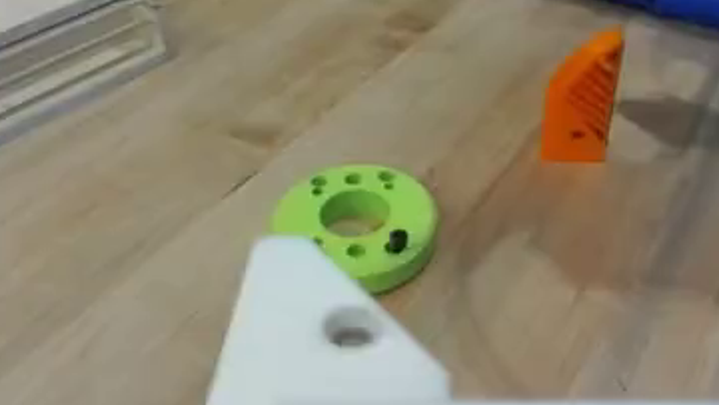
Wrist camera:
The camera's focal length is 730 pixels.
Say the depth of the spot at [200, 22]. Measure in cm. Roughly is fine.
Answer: 61 cm
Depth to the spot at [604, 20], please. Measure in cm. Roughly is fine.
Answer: 58 cm
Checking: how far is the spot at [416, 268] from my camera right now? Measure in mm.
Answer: 380 mm
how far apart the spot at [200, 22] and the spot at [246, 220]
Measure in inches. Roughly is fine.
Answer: 10 in
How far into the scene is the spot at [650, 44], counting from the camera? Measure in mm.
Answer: 545 mm
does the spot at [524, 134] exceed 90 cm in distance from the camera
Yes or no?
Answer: no
